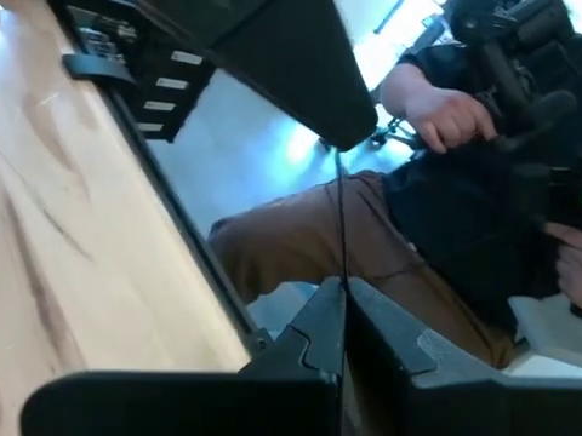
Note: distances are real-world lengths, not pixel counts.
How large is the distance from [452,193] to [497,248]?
0.10 m

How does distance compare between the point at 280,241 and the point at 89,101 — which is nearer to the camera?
the point at 89,101

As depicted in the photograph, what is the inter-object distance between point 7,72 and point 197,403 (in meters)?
0.36

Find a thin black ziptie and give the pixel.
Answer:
(341, 230)

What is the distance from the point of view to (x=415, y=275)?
592 millimetres

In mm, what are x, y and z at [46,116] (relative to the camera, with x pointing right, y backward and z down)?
(-182, -295, -76)

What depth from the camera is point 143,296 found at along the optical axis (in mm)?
256

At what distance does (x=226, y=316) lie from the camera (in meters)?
0.28

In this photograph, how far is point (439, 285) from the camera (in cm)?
58.0

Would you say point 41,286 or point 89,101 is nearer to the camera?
point 41,286

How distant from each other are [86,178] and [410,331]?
27.6 cm

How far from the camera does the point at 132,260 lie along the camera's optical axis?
267mm

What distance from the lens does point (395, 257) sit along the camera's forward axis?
2.001 ft

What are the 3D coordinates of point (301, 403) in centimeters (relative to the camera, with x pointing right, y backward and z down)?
(0.1, -3.5, 1.7)

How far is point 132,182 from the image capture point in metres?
0.31

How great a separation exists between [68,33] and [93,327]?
11.45 inches

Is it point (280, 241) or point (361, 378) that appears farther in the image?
point (280, 241)

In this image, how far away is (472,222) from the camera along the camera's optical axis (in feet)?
1.80
